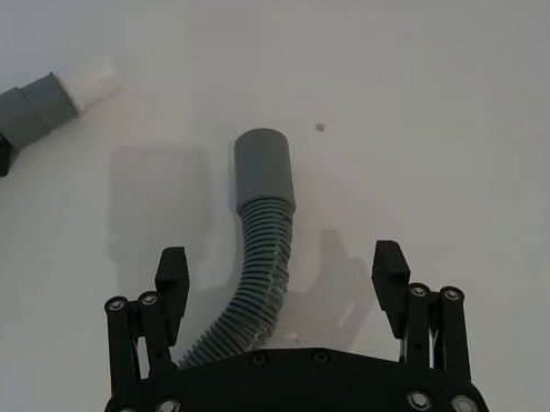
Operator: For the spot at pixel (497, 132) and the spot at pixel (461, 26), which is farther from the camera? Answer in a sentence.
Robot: Between the spot at pixel (497, 132) and the spot at pixel (461, 26), the object deeper in the scene is the spot at pixel (461, 26).
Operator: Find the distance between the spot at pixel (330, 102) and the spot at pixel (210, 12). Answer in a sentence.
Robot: Going straight from the spot at pixel (330, 102) to the spot at pixel (210, 12) covers 101 mm.
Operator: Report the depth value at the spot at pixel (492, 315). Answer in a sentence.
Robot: The camera is separated from the spot at pixel (492, 315) by 197 mm.
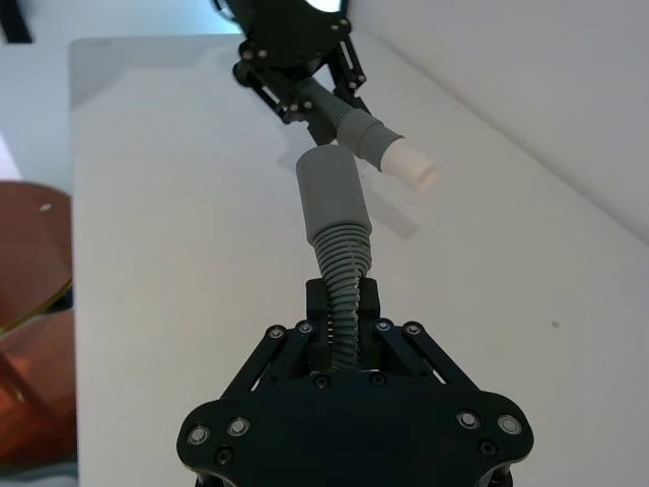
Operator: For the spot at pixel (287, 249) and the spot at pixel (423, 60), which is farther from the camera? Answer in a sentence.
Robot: Between the spot at pixel (287, 249) and the spot at pixel (423, 60), the object deeper in the scene is the spot at pixel (423, 60).
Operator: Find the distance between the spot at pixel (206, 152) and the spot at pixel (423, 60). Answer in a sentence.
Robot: Going straight from the spot at pixel (206, 152) to the spot at pixel (423, 60) covers 423 mm.
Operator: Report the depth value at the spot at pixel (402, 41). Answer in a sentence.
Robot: The camera is separated from the spot at pixel (402, 41) by 684 mm.
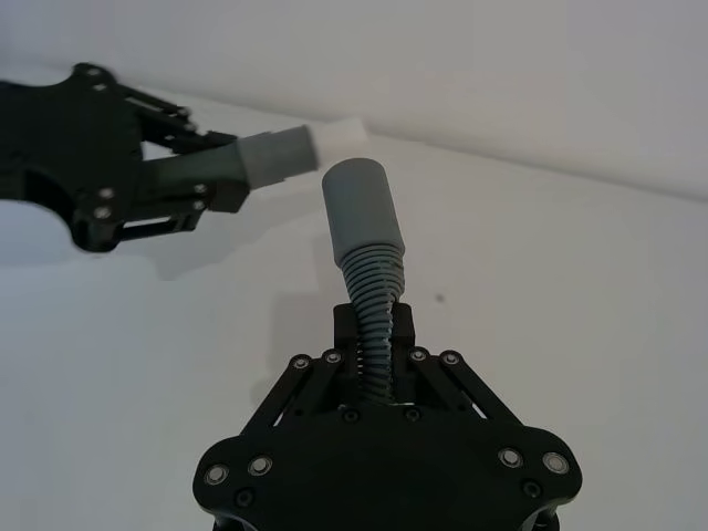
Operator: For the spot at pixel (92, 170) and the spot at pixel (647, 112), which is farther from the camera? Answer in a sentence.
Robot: Between the spot at pixel (92, 170) and the spot at pixel (647, 112), the object deeper in the scene is the spot at pixel (647, 112).
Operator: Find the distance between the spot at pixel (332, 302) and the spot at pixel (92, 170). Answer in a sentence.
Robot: Going straight from the spot at pixel (332, 302) to the spot at pixel (92, 170) covers 184 mm.
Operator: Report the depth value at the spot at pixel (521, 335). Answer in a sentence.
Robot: The camera is separated from the spot at pixel (521, 335) by 283 mm.
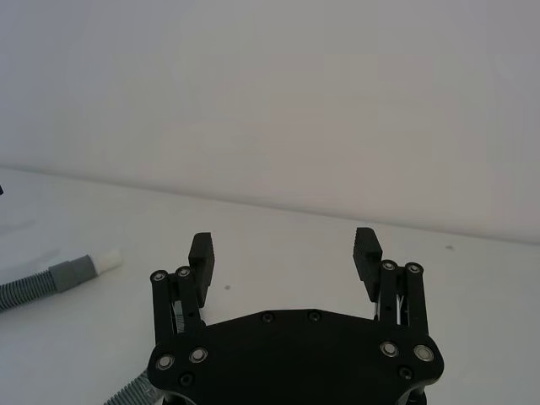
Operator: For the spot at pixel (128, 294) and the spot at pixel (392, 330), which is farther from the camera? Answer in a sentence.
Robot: Between the spot at pixel (128, 294) and the spot at pixel (392, 330), the object deeper in the scene is the spot at pixel (128, 294).
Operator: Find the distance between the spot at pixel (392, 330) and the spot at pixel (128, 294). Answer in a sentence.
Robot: Going straight from the spot at pixel (392, 330) to the spot at pixel (128, 294) covers 300 mm.
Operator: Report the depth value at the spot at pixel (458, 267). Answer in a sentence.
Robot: The camera is separated from the spot at pixel (458, 267) by 381 mm.
